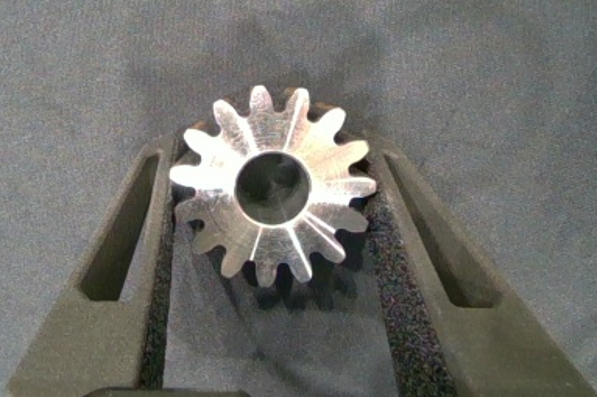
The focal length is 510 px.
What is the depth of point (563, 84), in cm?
12.3
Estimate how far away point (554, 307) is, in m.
0.134
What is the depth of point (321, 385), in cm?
13.9
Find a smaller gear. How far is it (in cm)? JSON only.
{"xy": [272, 184], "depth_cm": 11.3}
